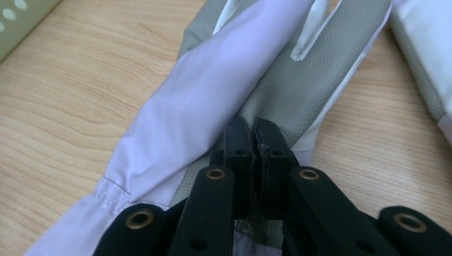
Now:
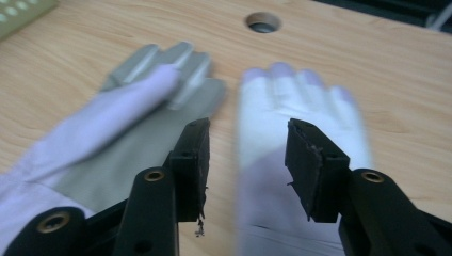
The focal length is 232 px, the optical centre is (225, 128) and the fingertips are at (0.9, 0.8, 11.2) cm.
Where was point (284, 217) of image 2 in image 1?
out of view
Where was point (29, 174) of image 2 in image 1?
[125, 189]
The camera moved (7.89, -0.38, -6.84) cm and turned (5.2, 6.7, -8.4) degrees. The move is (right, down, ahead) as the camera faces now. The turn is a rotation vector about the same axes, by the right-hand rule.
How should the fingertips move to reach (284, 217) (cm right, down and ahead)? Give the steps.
Same point in image 1: out of view, so can't triangulate
Depth ≈ 14.2 cm
Right of the camera = (x - centre x) · depth / focal length = (284 - 225) · 14.2 / 232 = 3.6 cm
Down from the camera = (y - centre y) · depth / focal length = (217 - 128) · 14.2 / 232 = 5.4 cm
Offset = (right, down, depth) - fingertips = (3.6, 5.4, 14.2) - (0.9, 0.8, 11.2) = (2.7, 4.6, 3.0) cm
Between the fingers? no
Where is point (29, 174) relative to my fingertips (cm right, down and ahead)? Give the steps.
Same point in image 1: (125, 189)
Lens distortion: small
With the camera's turn undone = (125, 189) rotated by (-5.2, -6.7, 8.4) degrees = (77, 198)
Shift in x = 77 - 29 = 48 px
Pixels from centre = 77 - 225 = -148 px
Depth = (focal length · move right - pixels from centre · move ahead) / shift = (232 · 7.89 - (-148) · (-6.84)) / 48 = (1830.48 - 1012.32) / 48 = 818.16 / 48 = 17.0 cm
Right of the camera ≈ -14.5 cm
Down from the camera ≈ 3.4 cm
Offset = (right, down, depth) - fingertips = (-14.5, 3.4, 17.0) - (0.9, 0.8, 11.2) = (-15.4, 2.6, 5.8) cm
Between the fingers? no
